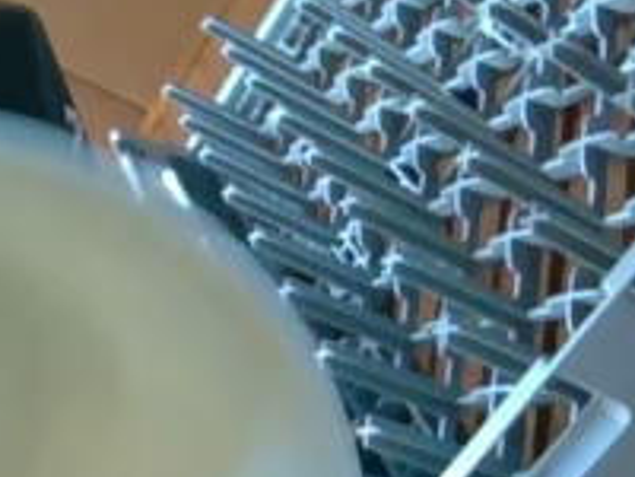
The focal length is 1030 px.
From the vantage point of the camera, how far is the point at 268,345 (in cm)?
9.9

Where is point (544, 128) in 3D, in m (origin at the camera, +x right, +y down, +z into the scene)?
(0.107, -0.052, 0.523)

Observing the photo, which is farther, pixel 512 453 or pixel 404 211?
pixel 404 211

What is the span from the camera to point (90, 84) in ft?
2.96

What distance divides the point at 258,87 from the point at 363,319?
19.0cm

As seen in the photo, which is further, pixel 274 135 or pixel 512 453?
pixel 274 135

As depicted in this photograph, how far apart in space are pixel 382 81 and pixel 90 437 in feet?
1.43

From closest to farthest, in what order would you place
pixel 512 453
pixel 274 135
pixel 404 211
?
pixel 512 453 < pixel 404 211 < pixel 274 135

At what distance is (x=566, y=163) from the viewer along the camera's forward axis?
1.641 ft

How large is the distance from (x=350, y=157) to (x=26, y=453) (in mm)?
489

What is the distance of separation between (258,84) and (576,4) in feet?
0.68

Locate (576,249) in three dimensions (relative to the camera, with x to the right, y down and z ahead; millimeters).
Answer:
(108, 5, 459)

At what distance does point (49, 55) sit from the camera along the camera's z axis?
0.18 metres

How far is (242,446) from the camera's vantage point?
108 mm

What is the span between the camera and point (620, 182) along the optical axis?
474 mm

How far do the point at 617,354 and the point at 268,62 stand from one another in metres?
0.41

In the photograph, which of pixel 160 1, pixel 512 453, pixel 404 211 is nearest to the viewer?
pixel 512 453

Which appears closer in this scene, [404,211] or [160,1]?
[404,211]

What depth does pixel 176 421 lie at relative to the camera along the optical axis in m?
0.11

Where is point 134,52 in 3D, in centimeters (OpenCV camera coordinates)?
(-16.0, -16.1, 89.4)

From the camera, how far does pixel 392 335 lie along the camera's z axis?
54.9cm

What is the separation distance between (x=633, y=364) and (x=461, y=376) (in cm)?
15.7

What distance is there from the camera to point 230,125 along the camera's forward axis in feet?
2.33
